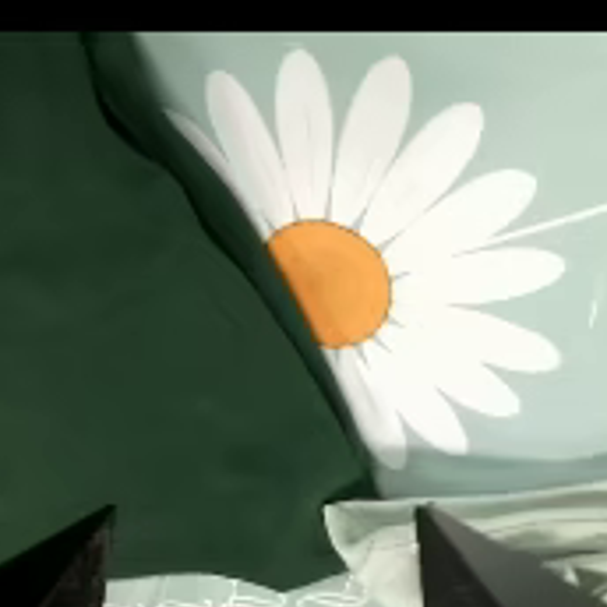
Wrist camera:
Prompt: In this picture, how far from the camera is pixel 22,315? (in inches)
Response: 10.4 in

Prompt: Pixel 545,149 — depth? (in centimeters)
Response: 18.9 cm

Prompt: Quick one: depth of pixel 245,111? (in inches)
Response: 8.2 in

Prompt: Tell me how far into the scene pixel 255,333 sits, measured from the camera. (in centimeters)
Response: 23.4 cm

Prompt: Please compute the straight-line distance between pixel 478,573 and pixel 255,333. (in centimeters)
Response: 10.3 cm

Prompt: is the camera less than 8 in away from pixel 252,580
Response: nope

